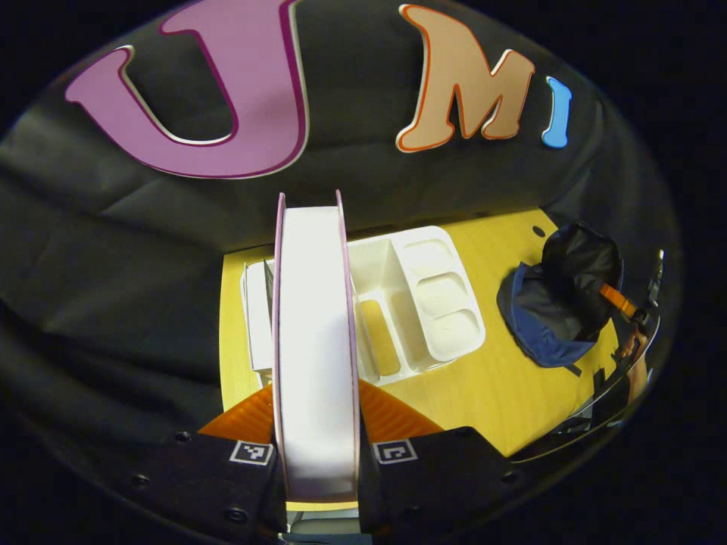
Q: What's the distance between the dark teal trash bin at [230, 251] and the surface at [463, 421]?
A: I don't see the dark teal trash bin anywhere in the frame.
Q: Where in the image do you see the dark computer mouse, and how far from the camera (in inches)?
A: There isn't a dark computer mouse in this view.
Q: Report the depth value at the surface at [366, 151].
A: 12.2 in
Q: What depth would a depth sensor at the camera report for the thick pink-covered book at [314, 341]?
A: 4.1 in
